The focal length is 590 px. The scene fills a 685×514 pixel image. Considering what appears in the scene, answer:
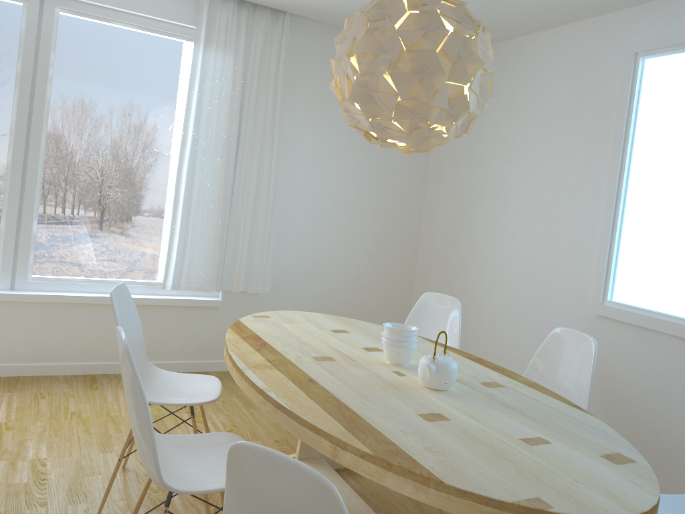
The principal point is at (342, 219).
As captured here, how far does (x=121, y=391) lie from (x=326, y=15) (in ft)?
9.64

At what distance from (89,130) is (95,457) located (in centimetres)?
214

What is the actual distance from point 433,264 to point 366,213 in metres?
0.71

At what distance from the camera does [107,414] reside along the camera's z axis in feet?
11.1

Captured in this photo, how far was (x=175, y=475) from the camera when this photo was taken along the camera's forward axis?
1.87 m

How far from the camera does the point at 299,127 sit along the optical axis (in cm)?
457

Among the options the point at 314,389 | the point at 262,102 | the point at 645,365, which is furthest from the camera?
the point at 262,102

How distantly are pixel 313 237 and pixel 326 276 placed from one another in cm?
34

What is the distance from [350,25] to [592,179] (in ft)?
6.90

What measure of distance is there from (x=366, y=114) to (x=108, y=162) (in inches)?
101

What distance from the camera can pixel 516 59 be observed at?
428 centimetres

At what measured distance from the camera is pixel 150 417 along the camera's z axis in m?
1.69

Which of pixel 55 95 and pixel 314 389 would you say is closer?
pixel 314 389

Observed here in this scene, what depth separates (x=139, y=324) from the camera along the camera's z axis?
8.99 feet

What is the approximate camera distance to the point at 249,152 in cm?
433

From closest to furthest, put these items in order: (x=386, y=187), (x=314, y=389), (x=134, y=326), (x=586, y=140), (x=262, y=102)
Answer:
(x=314, y=389), (x=134, y=326), (x=586, y=140), (x=262, y=102), (x=386, y=187)

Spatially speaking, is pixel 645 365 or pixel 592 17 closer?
pixel 645 365

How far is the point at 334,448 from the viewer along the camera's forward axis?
5.37 feet

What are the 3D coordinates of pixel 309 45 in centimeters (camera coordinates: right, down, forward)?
(-25, -134, 455)

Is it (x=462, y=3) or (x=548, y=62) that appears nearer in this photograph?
(x=462, y=3)

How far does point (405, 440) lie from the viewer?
5.46 feet

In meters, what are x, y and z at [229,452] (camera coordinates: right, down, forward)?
(-0.22, 0.46, 1.16)

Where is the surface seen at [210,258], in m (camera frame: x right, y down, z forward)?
(-0.94, 0.27, 4.22)
